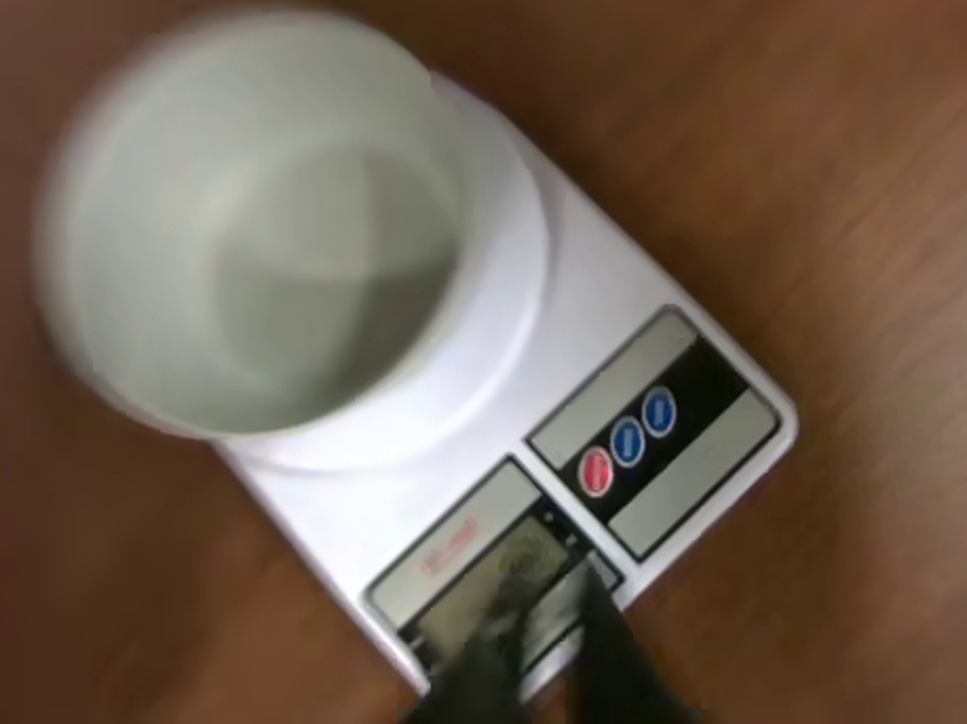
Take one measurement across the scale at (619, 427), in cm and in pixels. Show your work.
Physical span ≈ 15.3 cm
Opposite edges: (312, 567), (635, 245)
Span in the image = √((635 − 312)² + (567 − 245)²) = 456 px
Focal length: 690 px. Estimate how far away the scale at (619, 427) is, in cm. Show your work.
Depth = focal length × physical span ÷ span in the image = 690 × 15.3 ÷ 456 = 23.2 cm
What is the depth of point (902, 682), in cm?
22.2
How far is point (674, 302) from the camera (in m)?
0.23
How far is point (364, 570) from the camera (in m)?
0.23
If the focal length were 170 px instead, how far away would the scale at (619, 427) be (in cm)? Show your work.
Depth = focal length × physical span ÷ span in the image = 170 × 15.3 ÷ 456 = 5.7 cm
